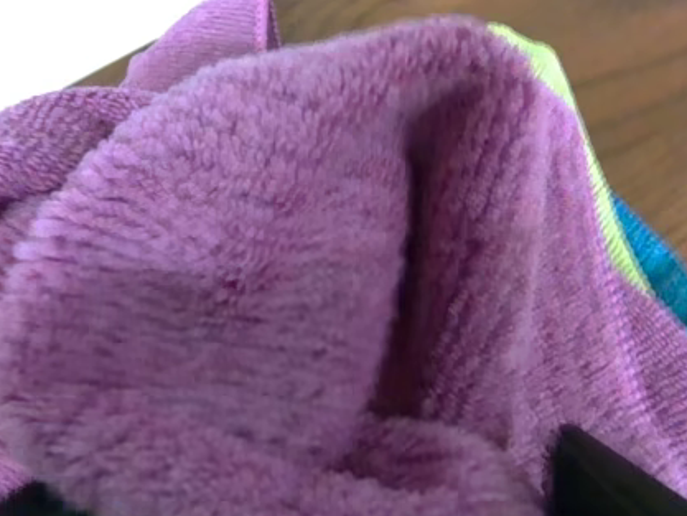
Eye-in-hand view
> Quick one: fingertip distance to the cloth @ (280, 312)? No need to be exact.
39 millimetres
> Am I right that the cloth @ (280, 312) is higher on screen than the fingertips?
yes
